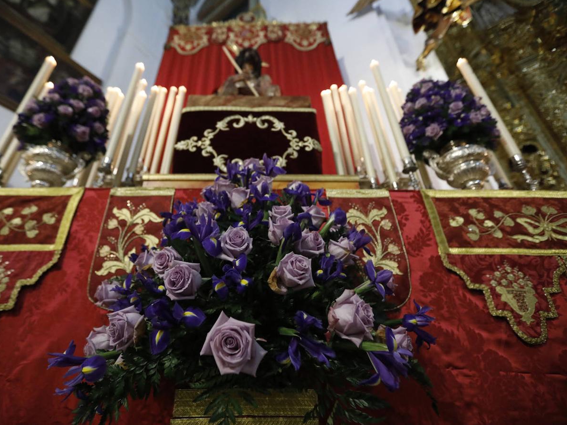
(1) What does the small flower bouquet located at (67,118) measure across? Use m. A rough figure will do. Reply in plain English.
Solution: Maybe 0.3 metres.
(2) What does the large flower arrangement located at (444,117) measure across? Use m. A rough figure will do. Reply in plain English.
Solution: Maybe 0.3 metres.
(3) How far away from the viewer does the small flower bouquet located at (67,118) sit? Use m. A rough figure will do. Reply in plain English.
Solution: The small flower bouquet located at (67,118) sits about 1.4 metres away.
